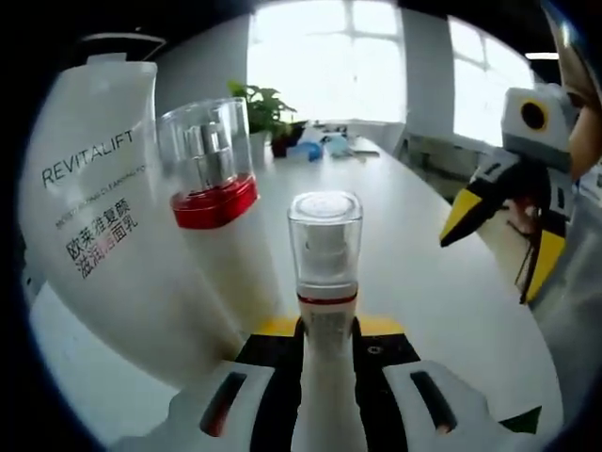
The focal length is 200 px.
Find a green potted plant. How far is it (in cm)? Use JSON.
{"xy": [266, 108], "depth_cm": 65.8}
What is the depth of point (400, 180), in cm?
50.1
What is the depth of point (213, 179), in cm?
7.1
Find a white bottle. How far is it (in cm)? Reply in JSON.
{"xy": [324, 218], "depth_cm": 7.5}
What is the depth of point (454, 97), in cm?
154.4
